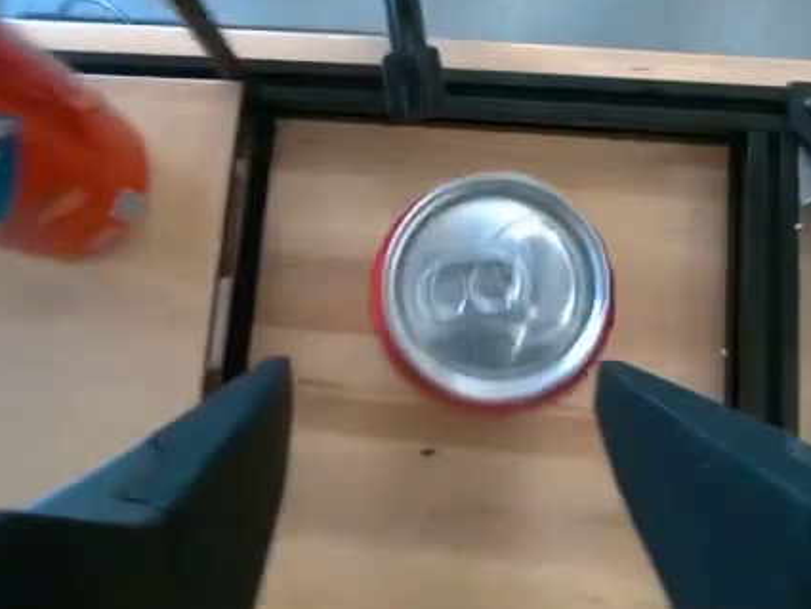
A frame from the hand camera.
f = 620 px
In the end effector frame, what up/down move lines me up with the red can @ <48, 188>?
15mm up
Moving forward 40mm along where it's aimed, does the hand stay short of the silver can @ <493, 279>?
yes
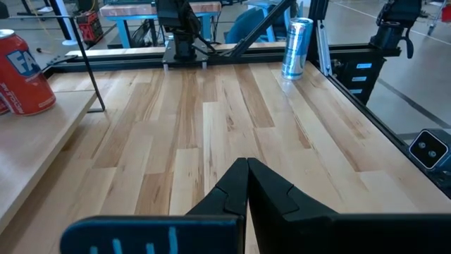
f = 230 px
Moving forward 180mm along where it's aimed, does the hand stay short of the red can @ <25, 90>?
yes
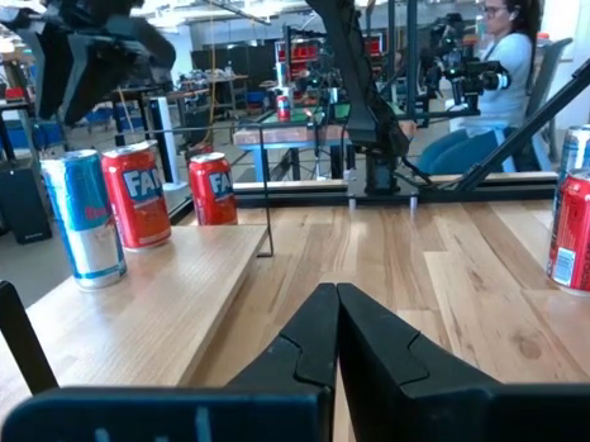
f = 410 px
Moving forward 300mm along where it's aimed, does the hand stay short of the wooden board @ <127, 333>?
no
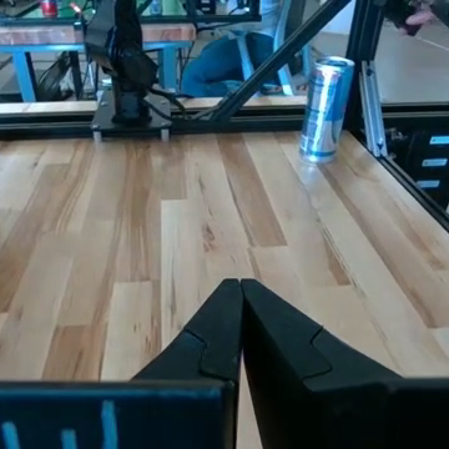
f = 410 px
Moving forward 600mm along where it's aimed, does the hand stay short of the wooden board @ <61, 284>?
no
